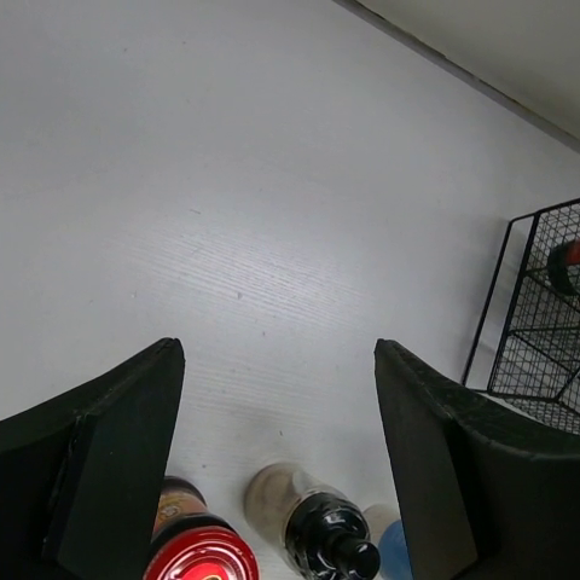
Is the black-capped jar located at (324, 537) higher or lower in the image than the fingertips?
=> lower
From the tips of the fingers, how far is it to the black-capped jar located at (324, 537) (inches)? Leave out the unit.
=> 8.4
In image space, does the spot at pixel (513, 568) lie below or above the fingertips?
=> below
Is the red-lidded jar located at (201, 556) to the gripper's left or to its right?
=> left
